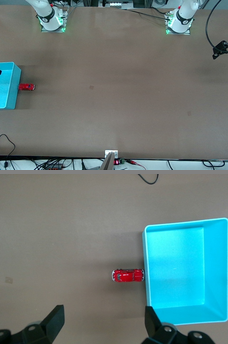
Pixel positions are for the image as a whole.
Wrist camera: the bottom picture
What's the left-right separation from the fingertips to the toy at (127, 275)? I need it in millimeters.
right: 58
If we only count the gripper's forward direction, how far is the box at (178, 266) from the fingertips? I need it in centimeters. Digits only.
34.4
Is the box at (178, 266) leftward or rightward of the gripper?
right
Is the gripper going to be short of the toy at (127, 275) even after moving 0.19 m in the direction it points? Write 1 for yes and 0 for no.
1
